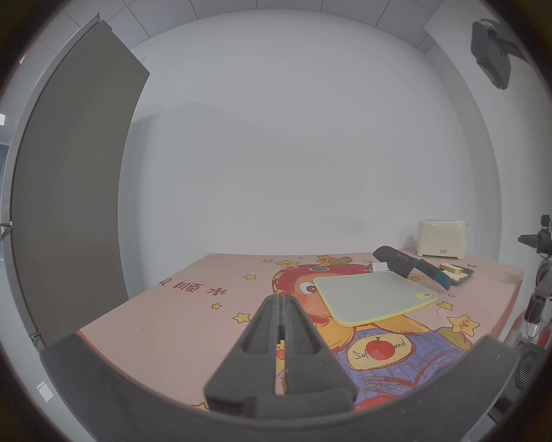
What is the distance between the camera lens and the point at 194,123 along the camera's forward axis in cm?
63.2

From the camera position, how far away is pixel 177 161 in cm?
63.7

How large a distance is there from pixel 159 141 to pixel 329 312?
1035mm

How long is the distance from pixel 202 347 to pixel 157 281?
76.4 cm

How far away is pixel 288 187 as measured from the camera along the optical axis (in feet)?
2.10

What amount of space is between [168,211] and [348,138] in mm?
951

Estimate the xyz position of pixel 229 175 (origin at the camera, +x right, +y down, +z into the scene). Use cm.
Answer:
(-20.9, -20.0, 64.0)

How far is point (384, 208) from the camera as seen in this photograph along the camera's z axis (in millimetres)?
638

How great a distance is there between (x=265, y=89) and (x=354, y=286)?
933 mm

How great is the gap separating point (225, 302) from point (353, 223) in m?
0.61

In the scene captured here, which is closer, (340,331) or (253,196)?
(340,331)

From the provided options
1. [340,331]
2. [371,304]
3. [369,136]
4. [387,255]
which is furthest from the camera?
[369,136]

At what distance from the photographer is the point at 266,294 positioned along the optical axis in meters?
0.31

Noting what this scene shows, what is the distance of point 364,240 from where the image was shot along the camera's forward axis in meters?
0.64

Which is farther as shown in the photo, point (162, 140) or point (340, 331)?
point (162, 140)

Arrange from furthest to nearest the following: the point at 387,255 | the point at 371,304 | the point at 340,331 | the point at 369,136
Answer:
1. the point at 369,136
2. the point at 387,255
3. the point at 371,304
4. the point at 340,331

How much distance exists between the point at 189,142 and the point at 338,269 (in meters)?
0.86

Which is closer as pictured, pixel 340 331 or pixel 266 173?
pixel 340 331

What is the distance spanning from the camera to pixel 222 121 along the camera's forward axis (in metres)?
0.63

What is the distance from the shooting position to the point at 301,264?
1.718 feet

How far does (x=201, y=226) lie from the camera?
25.40 inches

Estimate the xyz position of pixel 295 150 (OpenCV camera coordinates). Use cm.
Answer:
(8.6, -31.4, 63.5)

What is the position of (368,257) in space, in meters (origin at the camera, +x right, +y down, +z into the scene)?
(0.393, 0.156, 0.566)
